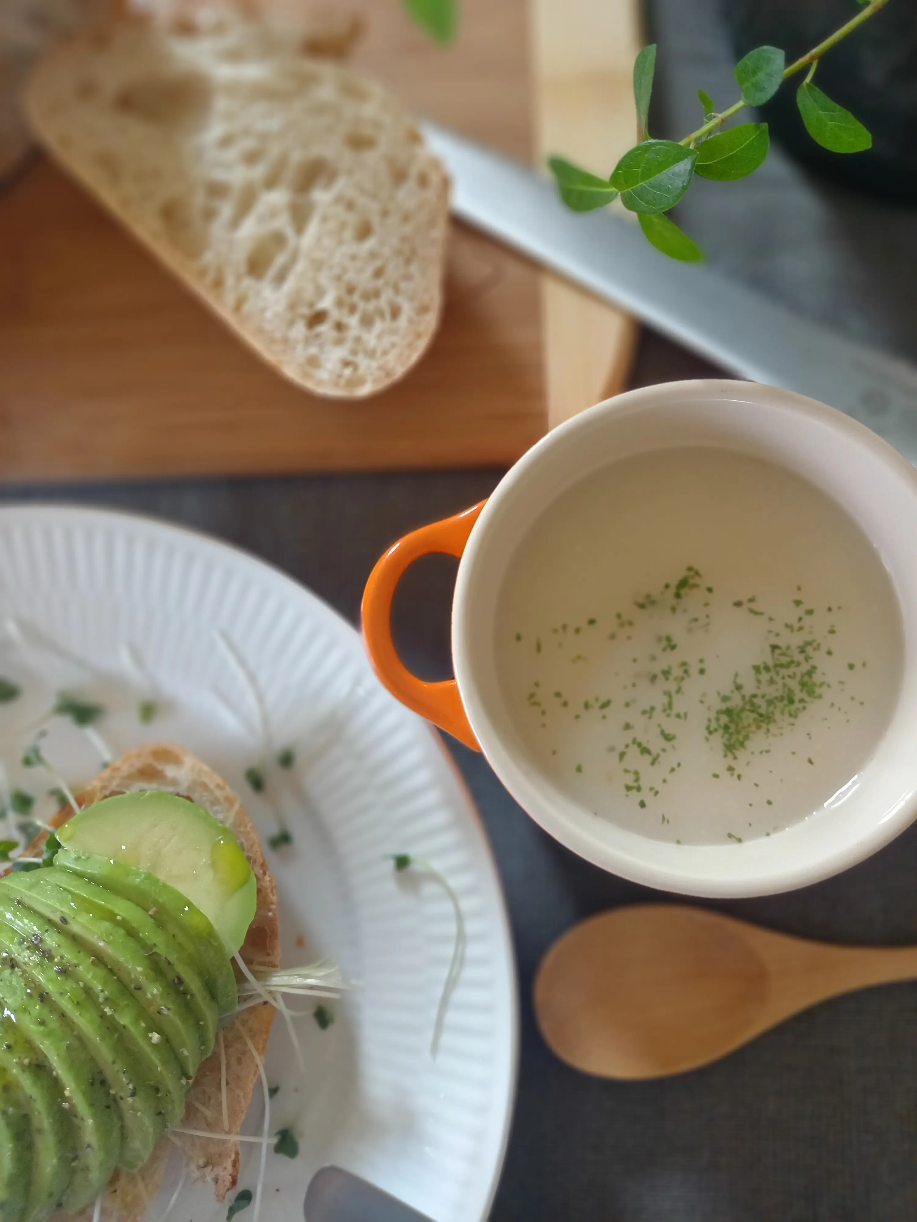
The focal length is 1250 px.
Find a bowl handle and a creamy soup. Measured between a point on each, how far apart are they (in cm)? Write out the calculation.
Bowl handle: pixel (379, 623), depth ≈ 28.4 cm
Creamy soup: pixel (697, 647), depth ≈ 30.3 cm
Offset in the image plane ≈ 7.6 cm
Depth offset = 30.3 − 28.4 = 1.9 cm
Straight-line distance = √(offset in the image plane² + depth offset²) = √(7.6² + 1.9²) = 7.8 cm
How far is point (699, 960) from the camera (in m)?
0.34
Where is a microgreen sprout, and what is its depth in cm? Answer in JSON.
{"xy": [458, 946], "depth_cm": 32.5}
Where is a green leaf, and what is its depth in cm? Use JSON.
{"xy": [643, 85], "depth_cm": 25.5}
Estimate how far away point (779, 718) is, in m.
0.30
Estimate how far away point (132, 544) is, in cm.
34.9
